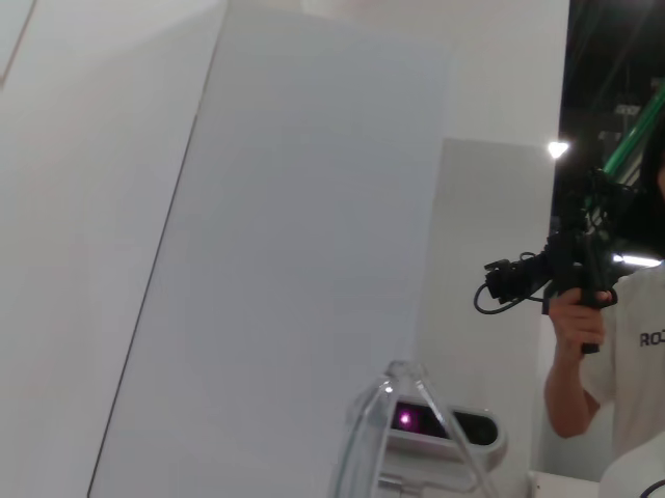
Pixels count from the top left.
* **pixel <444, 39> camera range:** 8 ft
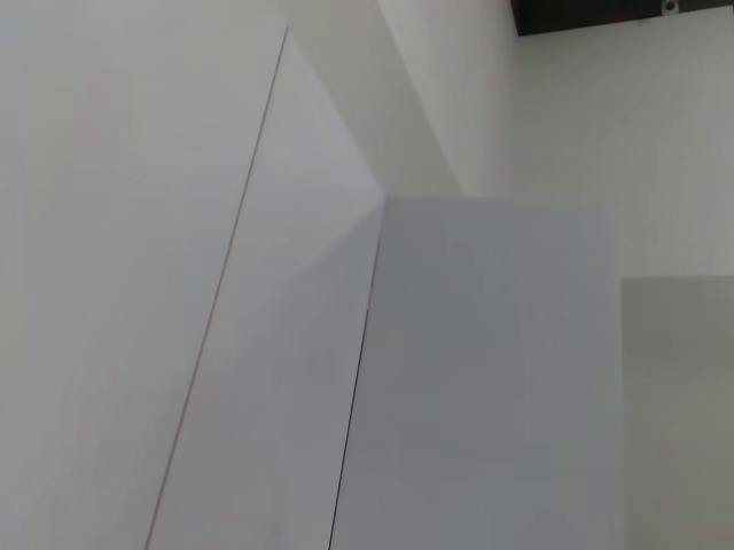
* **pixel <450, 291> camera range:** 4 ft
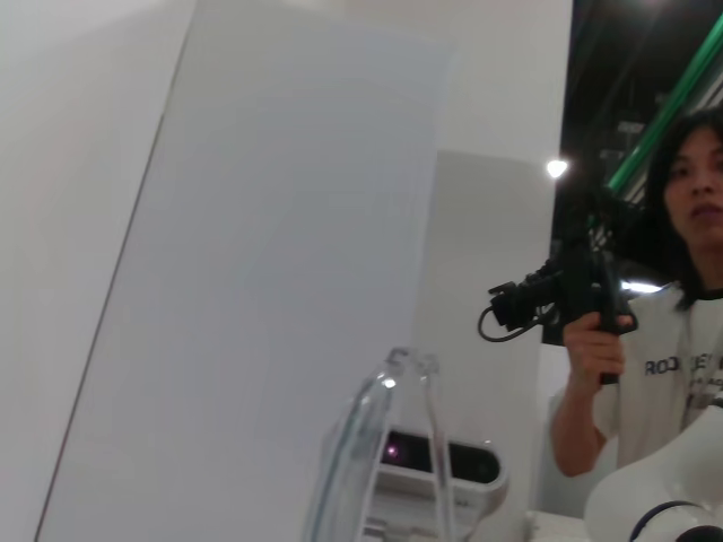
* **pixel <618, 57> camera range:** 17 ft
